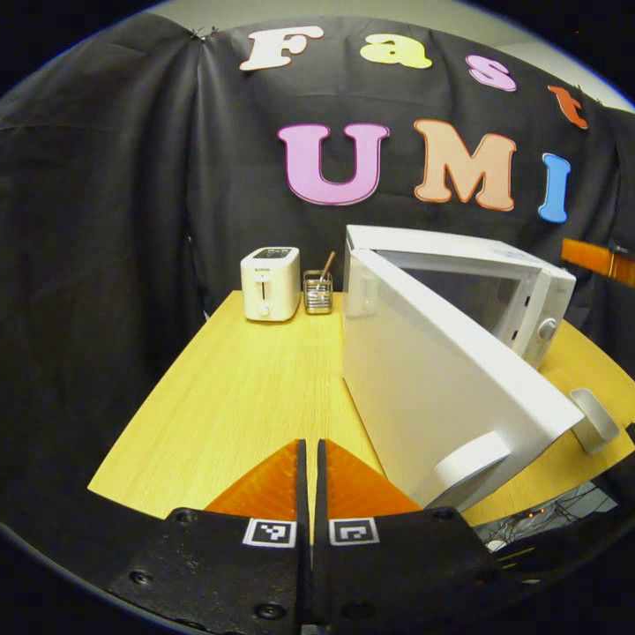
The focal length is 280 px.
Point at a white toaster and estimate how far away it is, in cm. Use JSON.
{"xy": [269, 265], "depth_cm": 59.2}
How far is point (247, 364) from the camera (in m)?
0.50
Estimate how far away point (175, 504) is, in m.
0.23
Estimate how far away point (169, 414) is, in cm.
36.7
